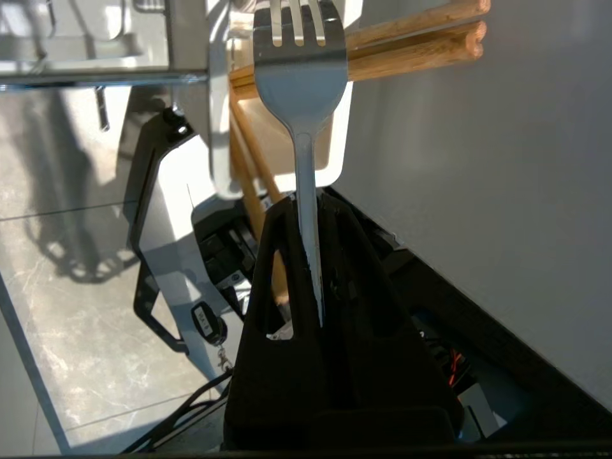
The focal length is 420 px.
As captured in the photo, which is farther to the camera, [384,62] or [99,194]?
[99,194]

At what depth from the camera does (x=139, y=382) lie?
1060mm

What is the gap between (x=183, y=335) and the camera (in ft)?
2.375

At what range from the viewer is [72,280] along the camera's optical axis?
2.793ft

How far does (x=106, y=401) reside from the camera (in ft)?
3.435

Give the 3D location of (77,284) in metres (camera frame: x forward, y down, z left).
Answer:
(0.861, 0.121, 0.504)

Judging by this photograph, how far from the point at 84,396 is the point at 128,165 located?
0.646m

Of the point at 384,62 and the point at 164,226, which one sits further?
the point at 164,226

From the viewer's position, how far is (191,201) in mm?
603

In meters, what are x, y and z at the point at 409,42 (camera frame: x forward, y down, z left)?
(0.181, -0.081, -0.044)

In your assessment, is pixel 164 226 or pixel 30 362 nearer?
pixel 164 226

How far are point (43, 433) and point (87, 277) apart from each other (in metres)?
0.344

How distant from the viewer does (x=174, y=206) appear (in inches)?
23.56

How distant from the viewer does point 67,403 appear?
999mm

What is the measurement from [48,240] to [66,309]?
0.180 metres

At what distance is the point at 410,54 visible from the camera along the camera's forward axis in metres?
0.180

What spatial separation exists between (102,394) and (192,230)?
27.35 inches

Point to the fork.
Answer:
[301, 83]
